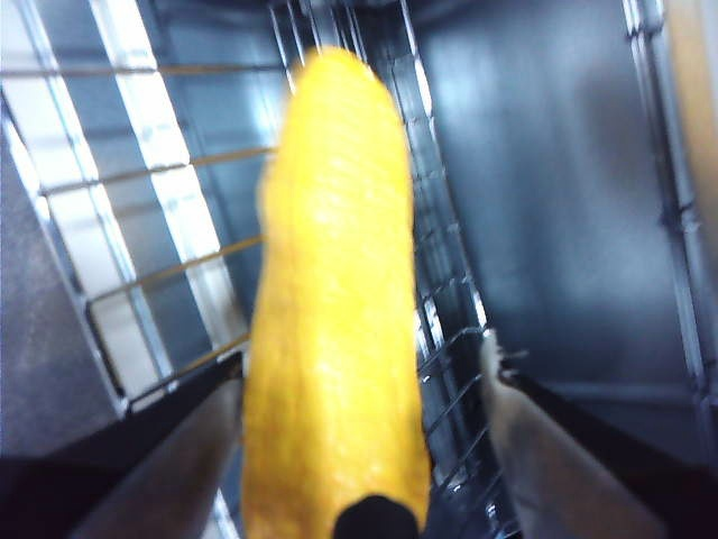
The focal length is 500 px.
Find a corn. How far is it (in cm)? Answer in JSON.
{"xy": [331, 326], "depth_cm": 11.4}
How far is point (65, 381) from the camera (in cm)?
16.3
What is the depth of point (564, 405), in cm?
10.1
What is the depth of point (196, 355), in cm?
20.2
